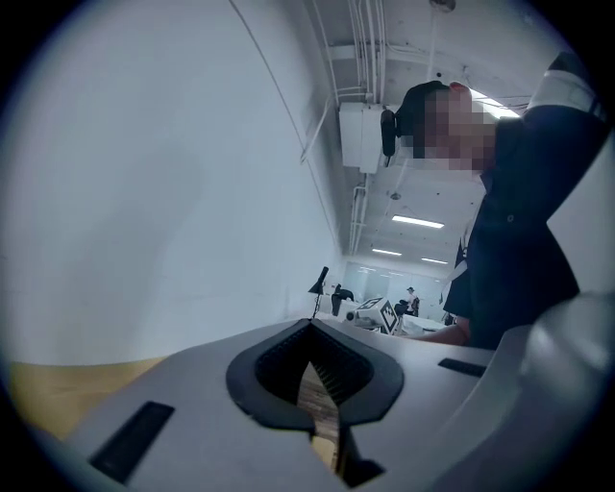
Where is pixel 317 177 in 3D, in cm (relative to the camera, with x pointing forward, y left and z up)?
(152.5, -11.7, 77.1)

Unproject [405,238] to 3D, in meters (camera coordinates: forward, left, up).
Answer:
(5.308, -4.022, 0.310)

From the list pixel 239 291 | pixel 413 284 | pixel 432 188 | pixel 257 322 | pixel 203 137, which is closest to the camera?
pixel 203 137

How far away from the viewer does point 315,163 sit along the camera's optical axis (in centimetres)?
139.8

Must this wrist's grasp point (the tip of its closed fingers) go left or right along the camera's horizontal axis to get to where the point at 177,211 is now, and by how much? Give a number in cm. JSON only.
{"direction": "left", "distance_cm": 42.7}

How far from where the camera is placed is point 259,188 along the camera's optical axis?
730 millimetres

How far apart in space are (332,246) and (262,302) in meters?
2.348

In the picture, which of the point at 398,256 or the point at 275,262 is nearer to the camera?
the point at 275,262

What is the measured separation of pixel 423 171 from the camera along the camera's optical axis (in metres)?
2.224

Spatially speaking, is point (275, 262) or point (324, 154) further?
point (324, 154)

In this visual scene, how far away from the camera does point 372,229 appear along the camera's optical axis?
528.7cm

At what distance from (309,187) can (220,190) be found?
39.40 inches

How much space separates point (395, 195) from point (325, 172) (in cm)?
140.8

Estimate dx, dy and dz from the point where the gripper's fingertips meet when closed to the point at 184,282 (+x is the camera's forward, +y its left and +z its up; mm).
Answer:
(314, 452, -79)

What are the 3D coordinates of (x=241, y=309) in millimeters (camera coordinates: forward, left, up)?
(748, 372, -363)

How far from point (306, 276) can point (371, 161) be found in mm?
1767

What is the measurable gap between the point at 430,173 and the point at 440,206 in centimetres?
127.5

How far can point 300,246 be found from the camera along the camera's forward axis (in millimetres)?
1415

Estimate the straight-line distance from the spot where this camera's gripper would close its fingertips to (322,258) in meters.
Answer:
2.349

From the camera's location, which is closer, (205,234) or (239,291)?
(205,234)

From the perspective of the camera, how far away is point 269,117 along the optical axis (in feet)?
2.078

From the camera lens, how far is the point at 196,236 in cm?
45.5

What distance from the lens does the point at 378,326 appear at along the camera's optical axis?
232 millimetres

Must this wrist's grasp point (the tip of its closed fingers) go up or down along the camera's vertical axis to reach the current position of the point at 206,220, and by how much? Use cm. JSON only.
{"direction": "up", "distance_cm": 15.1}

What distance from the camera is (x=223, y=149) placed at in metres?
0.466

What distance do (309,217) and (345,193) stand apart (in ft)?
6.901

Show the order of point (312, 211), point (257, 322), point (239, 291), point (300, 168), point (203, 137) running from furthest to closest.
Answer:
point (312, 211) > point (300, 168) > point (257, 322) > point (239, 291) > point (203, 137)
